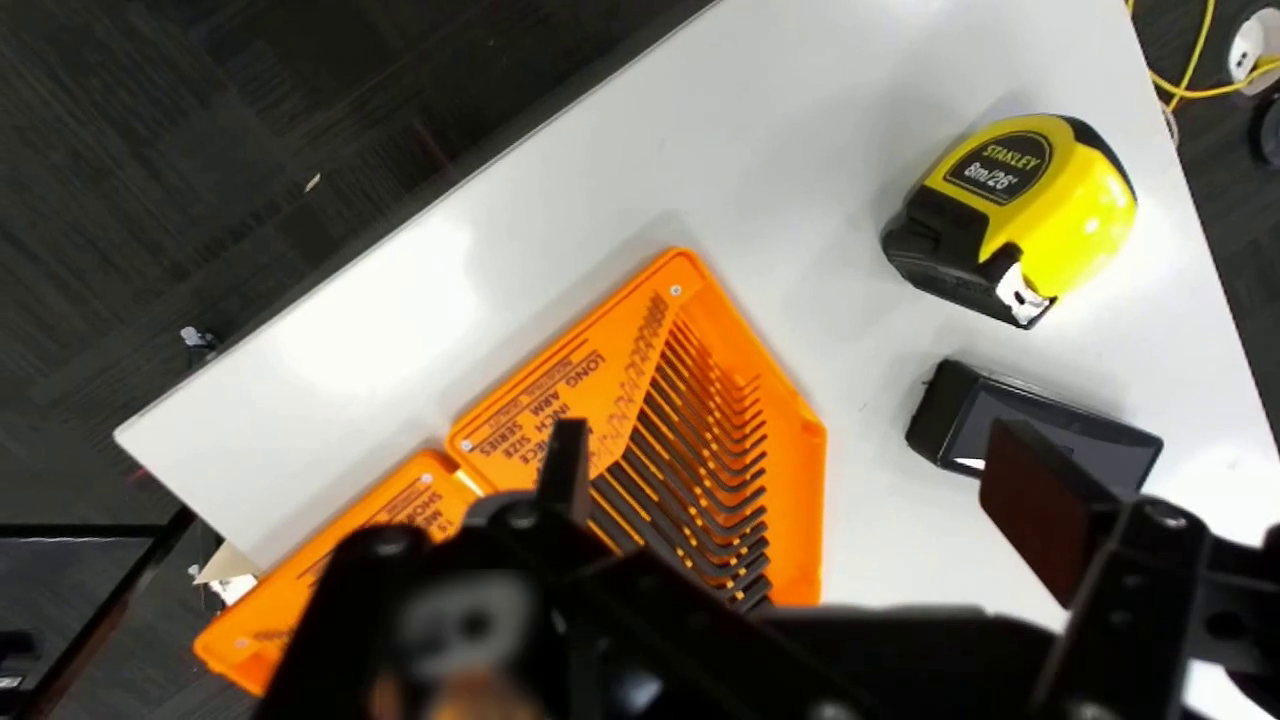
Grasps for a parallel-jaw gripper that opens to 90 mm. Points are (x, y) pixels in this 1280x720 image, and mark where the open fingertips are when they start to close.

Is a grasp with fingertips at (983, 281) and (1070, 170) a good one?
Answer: No

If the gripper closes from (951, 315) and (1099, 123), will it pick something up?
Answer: Yes

